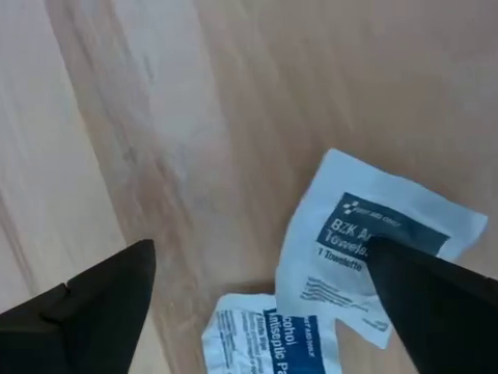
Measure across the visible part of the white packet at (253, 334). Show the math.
Actual size ≈ 4.4 cm
Edge pixels: (203, 334), (335, 334)
Size in the image = 335 - 203 = 132 px
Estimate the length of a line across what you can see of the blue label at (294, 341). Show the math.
Actual size ≈ 1.6 cm
Edge pixels: (269, 345), (319, 338)
Size in the image = √((319 - 269)² + (345 - 338)²) = 50 px
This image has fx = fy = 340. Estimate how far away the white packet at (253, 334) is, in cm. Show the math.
Depth = focal length · actual size / size in the image = 340 · 4.4 / 132 = 11.3 cm
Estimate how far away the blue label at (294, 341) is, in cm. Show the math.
Depth = focal length · actual size / size in the image = 340 · 1.6 / 50 = 10.9 cm
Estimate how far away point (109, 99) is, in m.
0.103
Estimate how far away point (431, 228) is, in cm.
9.5
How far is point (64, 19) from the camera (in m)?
0.099
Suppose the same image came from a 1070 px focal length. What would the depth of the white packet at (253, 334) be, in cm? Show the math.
Depth = focal length · actual size / size in the image = 1070 · 4.4 / 132 = 35.7 cm
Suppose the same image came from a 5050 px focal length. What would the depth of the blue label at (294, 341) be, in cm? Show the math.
Depth = focal length · actual size / size in the image = 5050 · 1.6 / 50 = 161.6 cm
